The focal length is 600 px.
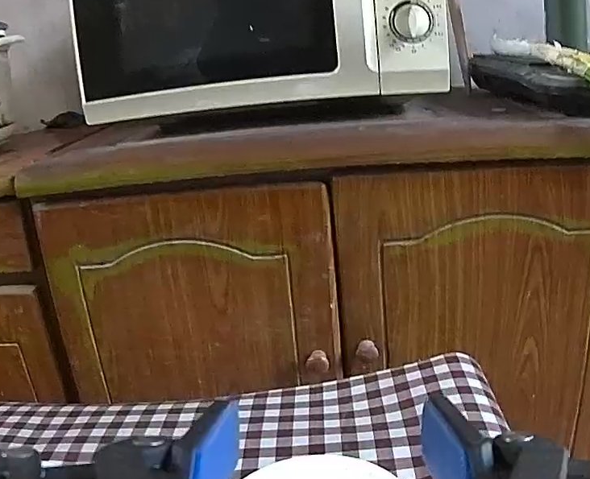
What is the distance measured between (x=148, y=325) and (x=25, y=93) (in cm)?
69.4

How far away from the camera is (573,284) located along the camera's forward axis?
2.198ft

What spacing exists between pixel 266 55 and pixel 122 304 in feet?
1.15

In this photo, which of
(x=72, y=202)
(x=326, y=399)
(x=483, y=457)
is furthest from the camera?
(x=72, y=202)

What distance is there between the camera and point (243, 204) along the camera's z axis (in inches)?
26.51

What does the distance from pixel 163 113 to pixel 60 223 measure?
0.19 metres

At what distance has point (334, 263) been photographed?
2.253ft

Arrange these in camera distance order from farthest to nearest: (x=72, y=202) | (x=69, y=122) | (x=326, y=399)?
(x=69, y=122), (x=72, y=202), (x=326, y=399)

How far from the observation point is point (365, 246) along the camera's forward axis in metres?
0.68

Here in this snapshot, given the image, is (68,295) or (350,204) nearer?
(350,204)

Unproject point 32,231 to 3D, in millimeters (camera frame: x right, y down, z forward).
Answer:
(-340, -13, 726)

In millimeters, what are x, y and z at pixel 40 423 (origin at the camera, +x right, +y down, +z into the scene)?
(-289, 204, 612)

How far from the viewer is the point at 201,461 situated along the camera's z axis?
0.10 metres

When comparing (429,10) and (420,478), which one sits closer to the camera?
(420,478)

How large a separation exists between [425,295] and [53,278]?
46.5cm

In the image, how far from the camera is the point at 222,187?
0.67 m

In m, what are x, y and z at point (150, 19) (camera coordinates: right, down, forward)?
(-0.179, -0.270, 0.688)

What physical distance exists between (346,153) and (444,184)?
114 millimetres

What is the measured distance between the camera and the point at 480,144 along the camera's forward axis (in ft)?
2.04

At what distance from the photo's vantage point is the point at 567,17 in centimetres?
77.2

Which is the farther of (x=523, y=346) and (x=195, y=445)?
(x=523, y=346)

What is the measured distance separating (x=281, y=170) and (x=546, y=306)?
1.170 feet

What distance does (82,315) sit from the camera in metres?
0.74
